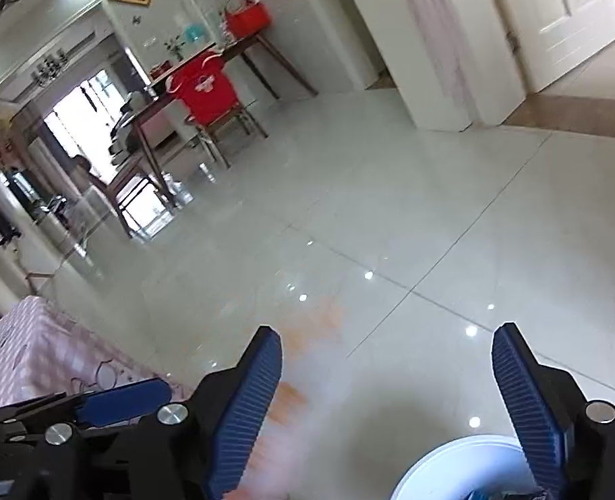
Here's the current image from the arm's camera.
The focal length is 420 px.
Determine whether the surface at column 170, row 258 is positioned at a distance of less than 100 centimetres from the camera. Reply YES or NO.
NO.
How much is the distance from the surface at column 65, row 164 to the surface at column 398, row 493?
approx 556 centimetres
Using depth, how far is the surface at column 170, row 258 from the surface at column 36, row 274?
My estimate is 284 centimetres.
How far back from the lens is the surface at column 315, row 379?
Depth: 107 centimetres.
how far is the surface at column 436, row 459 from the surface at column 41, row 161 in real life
Just about 566 centimetres.
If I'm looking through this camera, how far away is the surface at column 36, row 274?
393 centimetres.
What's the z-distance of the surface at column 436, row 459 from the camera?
That's 49 centimetres.
